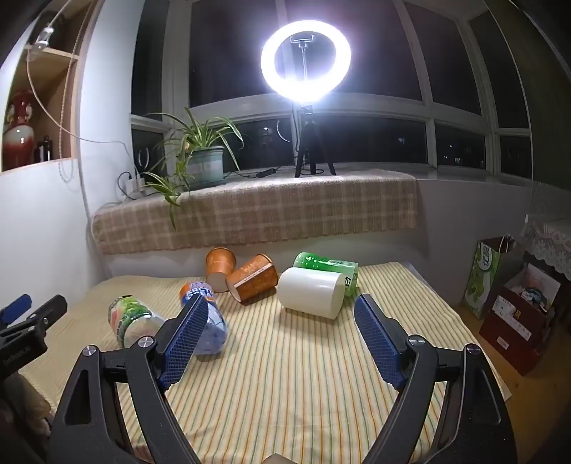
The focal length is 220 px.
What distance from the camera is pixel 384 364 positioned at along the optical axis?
70 mm

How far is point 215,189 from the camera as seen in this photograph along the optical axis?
51.1cm

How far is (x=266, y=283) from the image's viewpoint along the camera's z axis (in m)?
0.41

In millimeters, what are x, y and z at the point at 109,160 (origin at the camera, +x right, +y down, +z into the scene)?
(-643, -287, 600)

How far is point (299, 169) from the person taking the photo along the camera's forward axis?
56.1 centimetres

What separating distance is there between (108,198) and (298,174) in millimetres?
677

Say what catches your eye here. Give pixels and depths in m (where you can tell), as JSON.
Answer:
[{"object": "green bottle", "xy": [327, 264], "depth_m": 0.394}, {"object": "potted plant", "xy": [203, 161], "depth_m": 0.586}, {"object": "glowing ring light", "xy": [305, 61]}, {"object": "white cup", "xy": [311, 291], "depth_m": 0.324}, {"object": "checked windowsill cloth", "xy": [286, 211], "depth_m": 0.498}]

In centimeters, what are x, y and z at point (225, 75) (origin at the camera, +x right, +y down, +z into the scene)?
(-34.4, -99.1, 104.6)

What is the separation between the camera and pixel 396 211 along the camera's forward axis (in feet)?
1.60

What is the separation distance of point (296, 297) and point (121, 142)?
88.4 centimetres

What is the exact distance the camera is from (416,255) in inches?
21.21

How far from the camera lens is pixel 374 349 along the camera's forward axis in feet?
0.27

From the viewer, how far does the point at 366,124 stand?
114.4 centimetres

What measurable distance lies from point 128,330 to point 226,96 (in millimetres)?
1309

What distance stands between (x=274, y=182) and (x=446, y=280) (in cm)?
63.5

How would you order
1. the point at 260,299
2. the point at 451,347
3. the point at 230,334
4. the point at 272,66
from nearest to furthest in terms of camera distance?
the point at 451,347
the point at 230,334
the point at 260,299
the point at 272,66

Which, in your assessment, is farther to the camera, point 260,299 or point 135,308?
point 260,299

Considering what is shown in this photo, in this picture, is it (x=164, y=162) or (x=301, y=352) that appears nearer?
(x=301, y=352)
